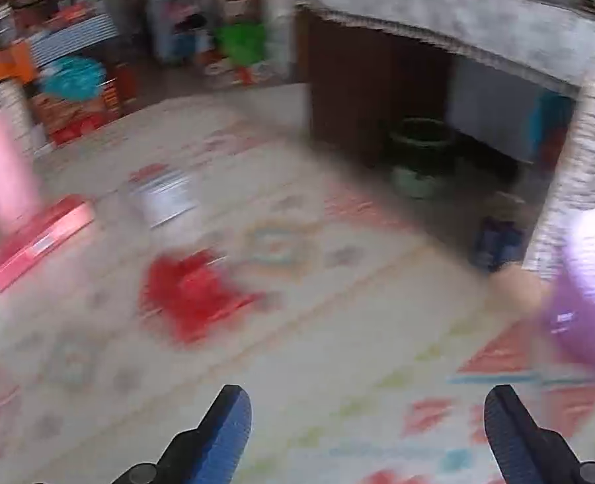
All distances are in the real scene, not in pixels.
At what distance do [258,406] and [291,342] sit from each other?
5.0 cm

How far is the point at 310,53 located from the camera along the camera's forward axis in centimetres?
160.4

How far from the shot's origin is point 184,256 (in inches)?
13.24

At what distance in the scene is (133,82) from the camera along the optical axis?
9.916 ft

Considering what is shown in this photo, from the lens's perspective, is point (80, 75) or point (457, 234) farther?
point (80, 75)

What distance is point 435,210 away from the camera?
4.953 ft

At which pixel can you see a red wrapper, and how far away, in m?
(190, 295), 0.283 m

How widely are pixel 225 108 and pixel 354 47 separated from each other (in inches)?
39.74

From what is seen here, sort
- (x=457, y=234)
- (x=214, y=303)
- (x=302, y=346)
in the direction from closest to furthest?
(x=302, y=346), (x=214, y=303), (x=457, y=234)

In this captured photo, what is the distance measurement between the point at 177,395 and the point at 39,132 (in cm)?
256.4

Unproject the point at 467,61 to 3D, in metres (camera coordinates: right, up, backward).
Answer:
(0.708, 0.815, -1.552)

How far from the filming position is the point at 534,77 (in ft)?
2.626

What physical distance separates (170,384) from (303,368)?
0.293ft

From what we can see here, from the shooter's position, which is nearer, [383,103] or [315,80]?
[383,103]

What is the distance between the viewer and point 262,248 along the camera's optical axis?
0.331 meters

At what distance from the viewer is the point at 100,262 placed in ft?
1.142

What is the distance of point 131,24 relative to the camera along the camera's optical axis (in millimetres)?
3978

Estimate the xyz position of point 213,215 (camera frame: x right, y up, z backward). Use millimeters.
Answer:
(-78, 25, -374)
